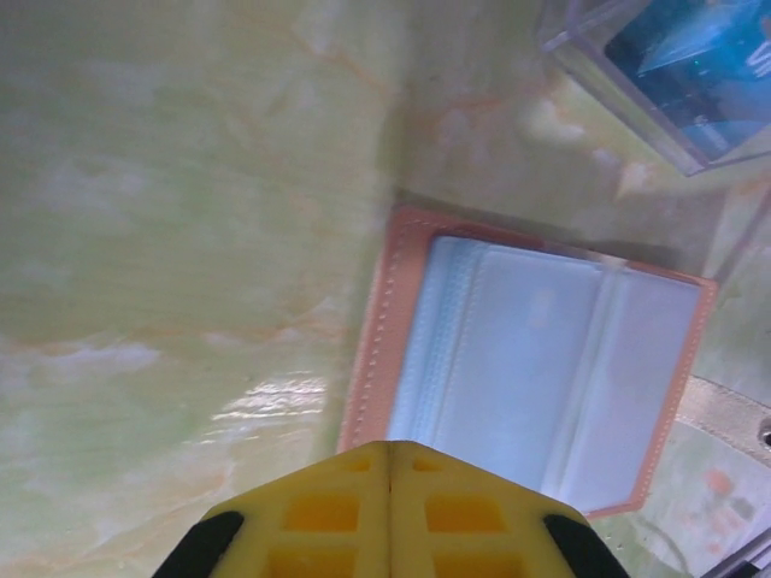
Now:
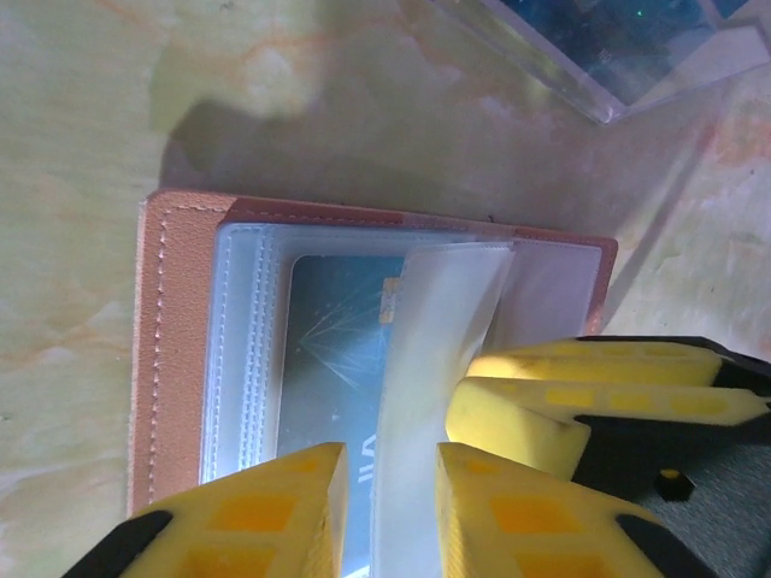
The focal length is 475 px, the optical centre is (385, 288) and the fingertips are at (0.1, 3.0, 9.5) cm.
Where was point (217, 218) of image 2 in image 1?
[431, 232]
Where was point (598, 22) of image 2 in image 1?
[698, 93]
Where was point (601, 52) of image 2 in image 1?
[697, 117]
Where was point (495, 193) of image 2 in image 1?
[597, 229]
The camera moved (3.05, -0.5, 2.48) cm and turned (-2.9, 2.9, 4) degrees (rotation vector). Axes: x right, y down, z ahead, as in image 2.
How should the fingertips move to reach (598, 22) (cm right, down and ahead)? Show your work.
Match in image 1: (698, 93)
Lens distortion: small
With the camera's turn undone = (698, 93) rotated by (2.9, -2.9, -4) degrees = (656, 50)
Parallax in x = 656 - 598 = 58 px
Pixels from centre = 656 - 385 = 271 px
Depth = (focal length · move right - pixels from centre · move ahead) / parallax = (475 · 3.05 - 271 · 2.48) / 58 = (1448.75 - 672.08) / 58 = 776.67 / 58 = 13.4 cm
Right of the camera = (x - centre x) · depth / focal length = (598 - 385) · 13.4 / 475 = 6.0 cm
Down from the camera = (y - centre y) · depth / focal length = (22 - 288) · 13.4 / 475 = -7.5 cm
Offset = (right, down, depth) - fingertips = (6.0, -7.5, 13.4) - (0.1, 3.0, 9.5) = (5.9, -10.5, 3.9) cm
Between the fingers? no
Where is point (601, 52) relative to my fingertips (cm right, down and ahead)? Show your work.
Match in image 1: (697, 117)
Lens distortion: small
With the camera's turn undone = (697, 117) rotated by (2.9, -2.9, -4) degrees = (656, 75)
Parallax in x = 656 - 601 = 55 px
Pixels from centre = 656 - 385 = 271 px
Depth = (focal length · move right - pixels from centre · move ahead) / parallax = (475 · 3.05 - 271 · 2.48) / 55 = (1448.75 - 672.08) / 55 = 776.67 / 55 = 14.1 cm
Right of the camera = (x - centre x) · depth / focal length = (601 - 385) · 14.1 / 475 = 6.4 cm
Down from the camera = (y - centre y) · depth / focal length = (52 - 288) · 14.1 / 475 = -7.0 cm
Offset = (right, down, depth) - fingertips = (6.4, -7.0, 14.1) - (0.1, 3.0, 9.5) = (6.3, -10.0, 4.6) cm
Between the fingers? no
